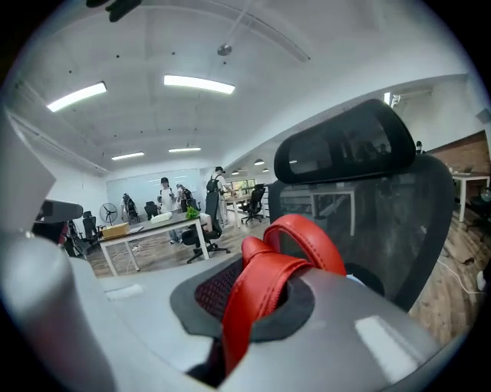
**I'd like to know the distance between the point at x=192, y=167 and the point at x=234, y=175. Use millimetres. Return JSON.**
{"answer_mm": 2294}

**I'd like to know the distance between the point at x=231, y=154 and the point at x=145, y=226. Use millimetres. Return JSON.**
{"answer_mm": 4299}

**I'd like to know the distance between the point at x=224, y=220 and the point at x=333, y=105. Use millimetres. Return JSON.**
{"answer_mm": 3598}

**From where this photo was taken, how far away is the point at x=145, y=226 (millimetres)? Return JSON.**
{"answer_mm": 1102}

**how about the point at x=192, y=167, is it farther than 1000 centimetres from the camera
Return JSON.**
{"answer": false}

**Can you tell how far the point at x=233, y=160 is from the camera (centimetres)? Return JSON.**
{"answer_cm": 473.8}

